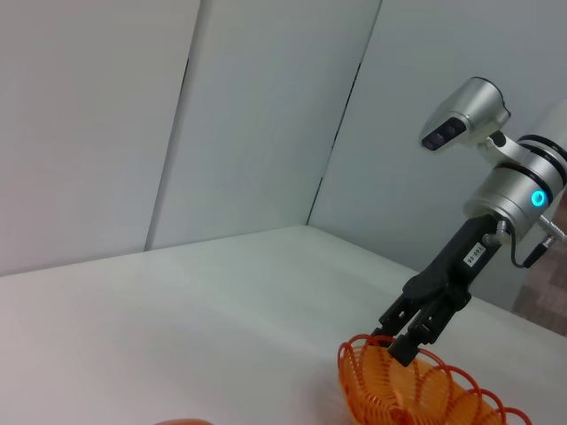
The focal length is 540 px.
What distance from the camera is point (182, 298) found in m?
0.517

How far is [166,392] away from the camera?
37.3 centimetres

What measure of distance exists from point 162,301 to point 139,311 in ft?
0.107

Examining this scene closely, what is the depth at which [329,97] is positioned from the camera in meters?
0.802

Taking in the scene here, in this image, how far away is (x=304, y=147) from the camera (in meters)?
0.802

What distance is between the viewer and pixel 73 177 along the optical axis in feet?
1.569

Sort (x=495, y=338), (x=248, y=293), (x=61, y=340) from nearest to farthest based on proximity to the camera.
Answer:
(x=61, y=340) → (x=248, y=293) → (x=495, y=338)

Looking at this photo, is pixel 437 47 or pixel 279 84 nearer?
pixel 279 84

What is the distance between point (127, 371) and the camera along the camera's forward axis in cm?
38.3

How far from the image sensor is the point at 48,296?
17.75 inches

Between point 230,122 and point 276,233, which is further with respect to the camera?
point 276,233

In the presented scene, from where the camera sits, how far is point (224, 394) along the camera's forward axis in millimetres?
391

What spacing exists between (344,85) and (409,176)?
0.577ft

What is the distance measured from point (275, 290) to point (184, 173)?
6.58 inches

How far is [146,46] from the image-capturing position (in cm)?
48.2

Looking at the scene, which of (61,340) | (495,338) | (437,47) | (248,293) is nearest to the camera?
(61,340)

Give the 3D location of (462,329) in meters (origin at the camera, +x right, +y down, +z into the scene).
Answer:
(0.228, 0.142, 0.672)

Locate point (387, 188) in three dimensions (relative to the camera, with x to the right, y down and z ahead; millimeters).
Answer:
(177, -44, 869)

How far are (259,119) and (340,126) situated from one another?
24.3cm

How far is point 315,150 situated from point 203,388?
1.679 ft

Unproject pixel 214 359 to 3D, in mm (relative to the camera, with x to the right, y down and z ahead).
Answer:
(-50, 115, 433)

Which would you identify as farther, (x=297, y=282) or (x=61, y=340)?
(x=297, y=282)

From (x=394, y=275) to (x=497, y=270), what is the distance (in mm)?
158
